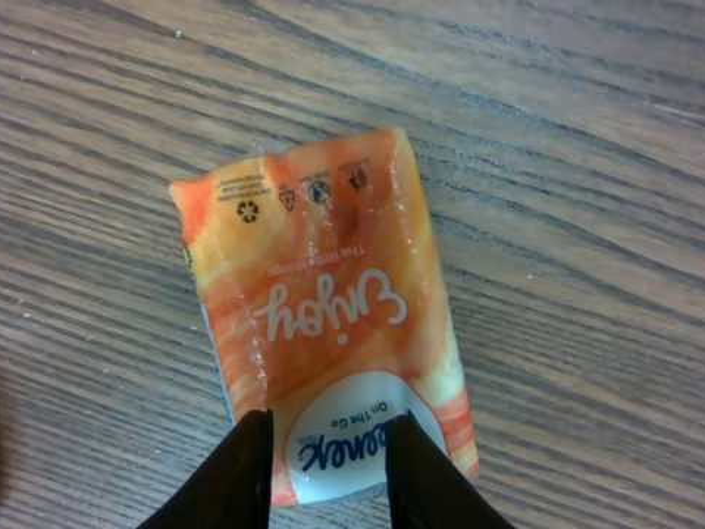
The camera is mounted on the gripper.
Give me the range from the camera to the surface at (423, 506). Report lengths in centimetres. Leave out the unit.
6.3
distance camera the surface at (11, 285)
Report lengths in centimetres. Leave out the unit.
12.6
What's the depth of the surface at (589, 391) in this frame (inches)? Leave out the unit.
4.9
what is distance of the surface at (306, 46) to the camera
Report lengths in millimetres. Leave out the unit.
116
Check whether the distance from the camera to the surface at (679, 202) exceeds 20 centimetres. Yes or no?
no
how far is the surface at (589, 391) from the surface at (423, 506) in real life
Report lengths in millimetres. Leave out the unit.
80
